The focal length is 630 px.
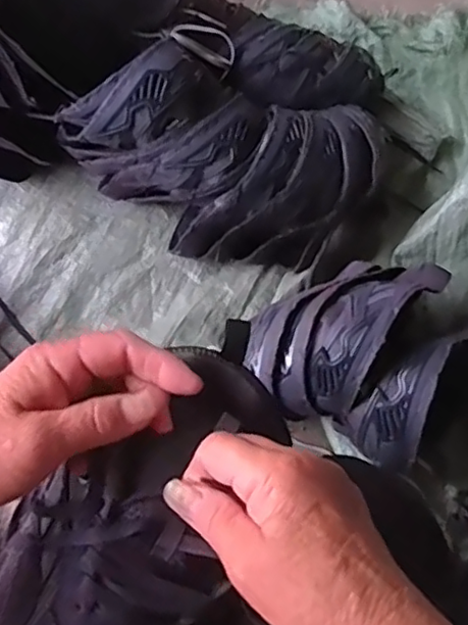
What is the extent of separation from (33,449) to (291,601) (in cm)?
12.9

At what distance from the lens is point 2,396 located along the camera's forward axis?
302 mm

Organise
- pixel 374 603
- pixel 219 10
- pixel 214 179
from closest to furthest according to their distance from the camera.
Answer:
pixel 374 603, pixel 214 179, pixel 219 10

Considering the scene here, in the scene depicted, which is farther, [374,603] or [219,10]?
[219,10]

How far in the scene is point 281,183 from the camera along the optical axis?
2.423 ft

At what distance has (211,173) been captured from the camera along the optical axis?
73.6cm

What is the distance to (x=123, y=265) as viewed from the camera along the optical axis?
0.852 metres

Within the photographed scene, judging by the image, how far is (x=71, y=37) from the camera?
759mm

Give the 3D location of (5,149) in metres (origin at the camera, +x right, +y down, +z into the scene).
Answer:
(-0.293, -0.211, 0.794)

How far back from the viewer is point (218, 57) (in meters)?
0.798

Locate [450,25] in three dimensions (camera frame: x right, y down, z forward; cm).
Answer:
(35.0, -46.4, 97.1)

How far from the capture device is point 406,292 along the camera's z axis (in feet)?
2.205

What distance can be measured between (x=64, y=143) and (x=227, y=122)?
230mm

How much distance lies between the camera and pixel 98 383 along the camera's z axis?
1.078ft

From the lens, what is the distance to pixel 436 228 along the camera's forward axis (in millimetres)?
812

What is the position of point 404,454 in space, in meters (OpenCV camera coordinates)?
(0.180, 0.147, 0.680)

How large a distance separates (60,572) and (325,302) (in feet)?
1.418

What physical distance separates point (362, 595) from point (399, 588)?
1.8 cm

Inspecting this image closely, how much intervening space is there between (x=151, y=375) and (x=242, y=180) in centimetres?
45.4

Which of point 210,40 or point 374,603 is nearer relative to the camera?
point 374,603

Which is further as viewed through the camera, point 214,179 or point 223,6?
point 223,6

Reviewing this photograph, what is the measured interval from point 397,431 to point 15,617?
1.436 ft

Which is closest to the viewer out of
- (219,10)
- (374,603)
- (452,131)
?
(374,603)
